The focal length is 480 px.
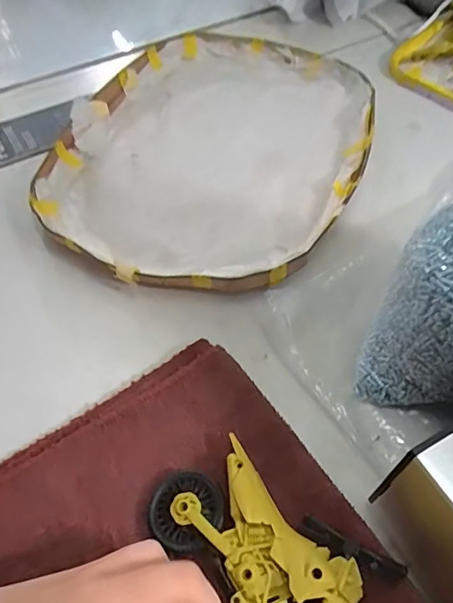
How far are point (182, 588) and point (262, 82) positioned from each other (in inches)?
16.85

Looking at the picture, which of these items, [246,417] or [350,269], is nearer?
[246,417]

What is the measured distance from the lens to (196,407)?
273 mm

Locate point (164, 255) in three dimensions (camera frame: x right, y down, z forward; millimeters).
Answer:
(-44, -33, 343)

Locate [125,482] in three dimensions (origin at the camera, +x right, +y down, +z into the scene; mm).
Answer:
(-53, 95, 250)

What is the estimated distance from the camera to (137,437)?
26.5 centimetres

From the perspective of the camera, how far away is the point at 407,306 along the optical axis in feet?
0.774

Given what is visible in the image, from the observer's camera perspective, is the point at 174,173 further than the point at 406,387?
Yes

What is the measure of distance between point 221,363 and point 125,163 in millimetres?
209

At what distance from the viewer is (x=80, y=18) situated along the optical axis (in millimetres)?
754

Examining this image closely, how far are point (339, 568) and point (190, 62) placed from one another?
0.456 metres

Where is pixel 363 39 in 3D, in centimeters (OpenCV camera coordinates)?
(14.9, -28.6, 52.4)

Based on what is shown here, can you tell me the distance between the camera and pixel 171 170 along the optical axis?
398 mm

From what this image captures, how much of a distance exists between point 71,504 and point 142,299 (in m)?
0.136

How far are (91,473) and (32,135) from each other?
0.329m

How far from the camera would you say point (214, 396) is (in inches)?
10.85

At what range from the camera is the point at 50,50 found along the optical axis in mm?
883

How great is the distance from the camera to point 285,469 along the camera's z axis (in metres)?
0.250

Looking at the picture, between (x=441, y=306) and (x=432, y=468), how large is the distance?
2.86 inches

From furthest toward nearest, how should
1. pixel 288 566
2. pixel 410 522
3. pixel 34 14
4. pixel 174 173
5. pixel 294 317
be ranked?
pixel 34 14
pixel 174 173
pixel 294 317
pixel 410 522
pixel 288 566

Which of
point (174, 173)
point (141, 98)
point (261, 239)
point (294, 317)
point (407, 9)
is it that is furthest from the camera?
point (407, 9)

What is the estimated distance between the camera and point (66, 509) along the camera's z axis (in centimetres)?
24.2

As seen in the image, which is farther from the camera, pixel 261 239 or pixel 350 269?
pixel 261 239
